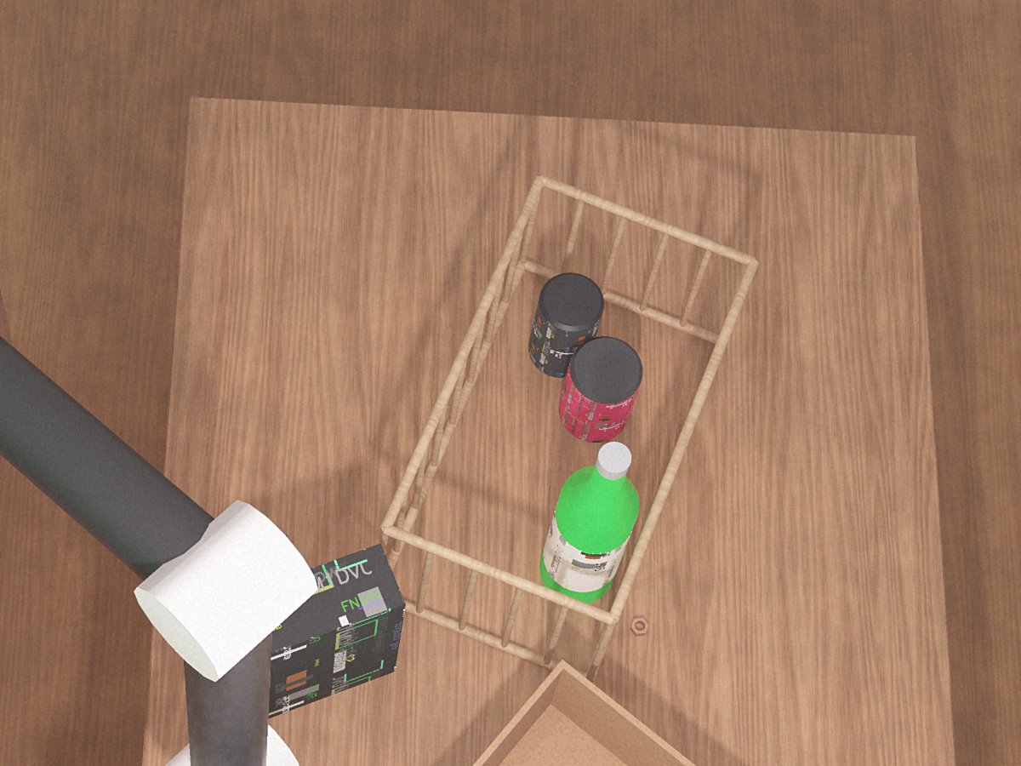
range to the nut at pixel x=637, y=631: 8.2 feet
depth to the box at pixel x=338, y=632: 7.5 feet
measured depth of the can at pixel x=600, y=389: 8.2 feet
